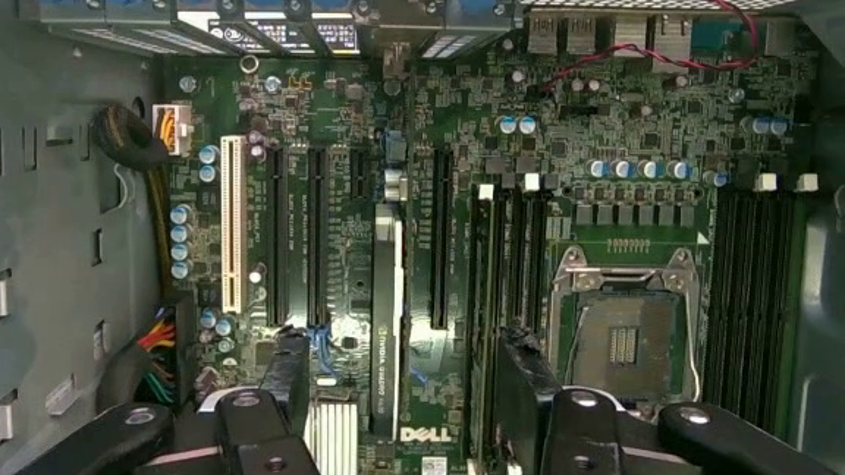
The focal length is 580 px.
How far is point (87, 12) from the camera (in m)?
0.172
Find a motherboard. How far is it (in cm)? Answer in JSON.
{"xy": [426, 208], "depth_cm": 28.7}
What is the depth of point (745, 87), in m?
0.284
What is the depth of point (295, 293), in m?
0.291
